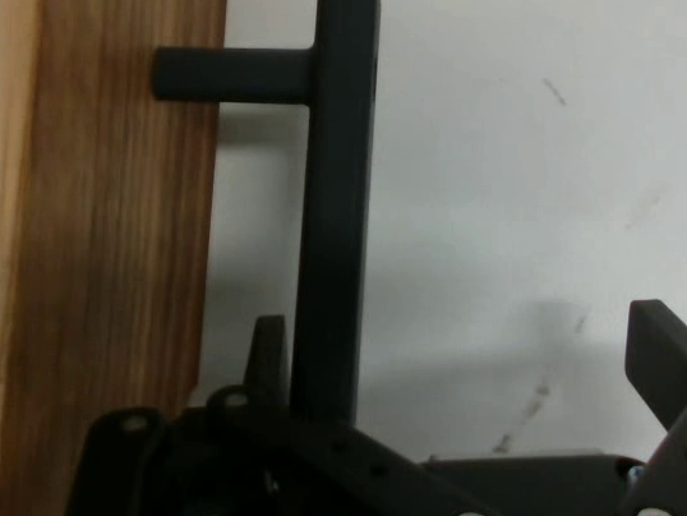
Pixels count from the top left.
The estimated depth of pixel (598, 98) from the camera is 23.1 cm.
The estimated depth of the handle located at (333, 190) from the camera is 17.1 cm.
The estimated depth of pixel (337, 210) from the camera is 17.1 cm.
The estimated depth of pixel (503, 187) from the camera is 23.2 cm.
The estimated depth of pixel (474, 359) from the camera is 22.8 cm.
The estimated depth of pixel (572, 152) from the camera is 23.0 cm.
